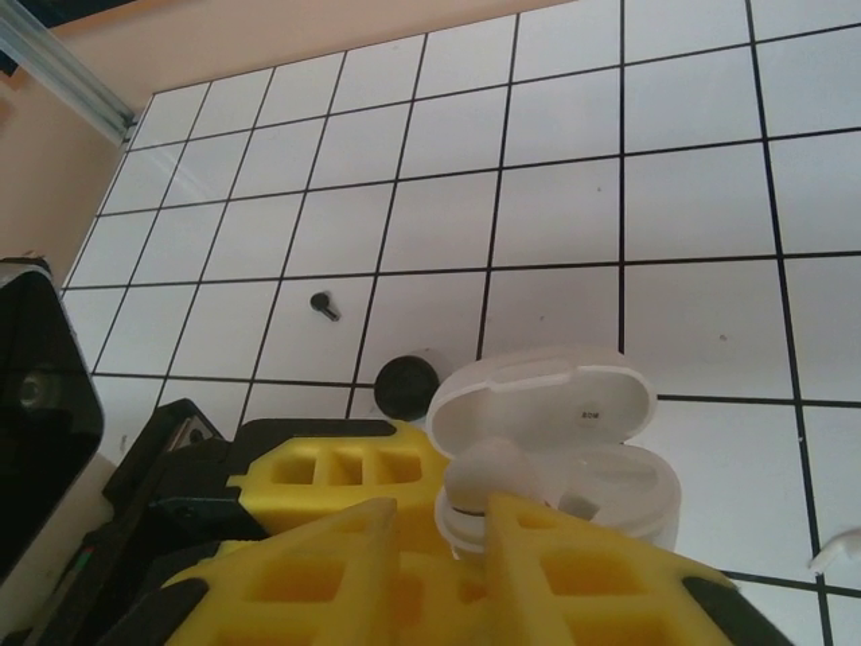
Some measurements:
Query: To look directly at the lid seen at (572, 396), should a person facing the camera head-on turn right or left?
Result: left
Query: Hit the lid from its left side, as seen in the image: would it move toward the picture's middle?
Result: no
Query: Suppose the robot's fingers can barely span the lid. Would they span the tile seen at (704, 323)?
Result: no
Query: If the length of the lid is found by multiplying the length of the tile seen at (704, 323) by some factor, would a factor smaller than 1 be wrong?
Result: no
